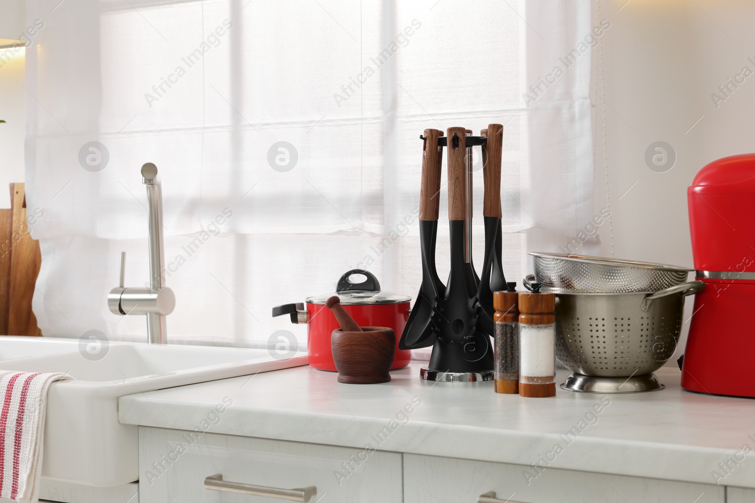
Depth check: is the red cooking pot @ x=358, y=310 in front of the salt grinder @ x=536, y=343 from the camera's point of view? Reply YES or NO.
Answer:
NO
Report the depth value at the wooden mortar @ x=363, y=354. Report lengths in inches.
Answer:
Depth: 56.8 in.
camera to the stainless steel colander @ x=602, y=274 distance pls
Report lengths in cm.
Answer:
136.0 cm, roughly.
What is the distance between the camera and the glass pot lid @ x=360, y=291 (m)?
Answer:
1.592 m.
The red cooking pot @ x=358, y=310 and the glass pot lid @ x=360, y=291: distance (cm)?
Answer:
Roughly 4.4 cm.
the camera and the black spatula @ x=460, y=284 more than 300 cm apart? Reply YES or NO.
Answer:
NO
